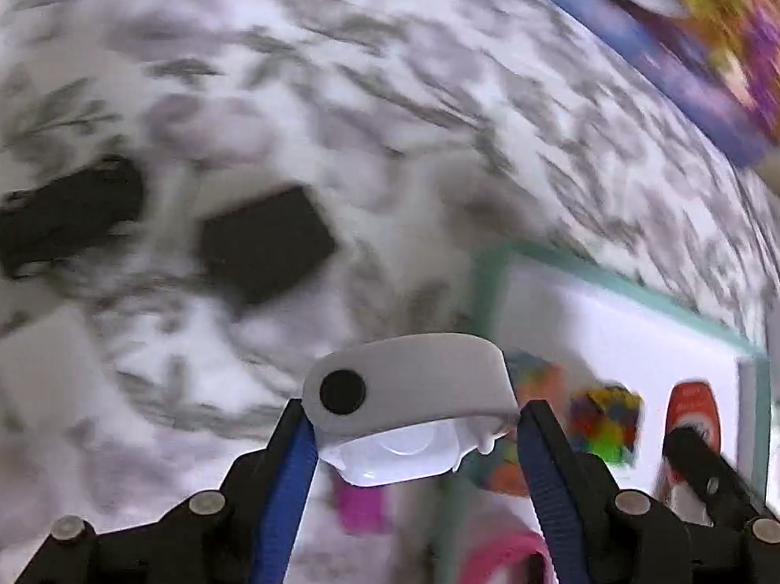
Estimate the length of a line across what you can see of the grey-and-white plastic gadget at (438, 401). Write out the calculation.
Real size ≈ 4.3 cm
Edge pixels: (313, 431), (511, 384)
Apparent size = √((511 - 313)² + (431 - 384)²) = 204 px
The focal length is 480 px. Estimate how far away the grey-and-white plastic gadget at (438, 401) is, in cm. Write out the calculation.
Depth = focal length × real size / apparent size = 480 × 4.3 / 204 = 10.1 cm
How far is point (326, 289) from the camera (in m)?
0.22
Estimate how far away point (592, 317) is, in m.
0.28
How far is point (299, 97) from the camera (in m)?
0.23
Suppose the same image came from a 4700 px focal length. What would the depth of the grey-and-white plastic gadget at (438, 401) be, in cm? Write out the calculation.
Depth = focal length × real size / apparent size = 4700 × 4.3 / 204 = 99.1 cm
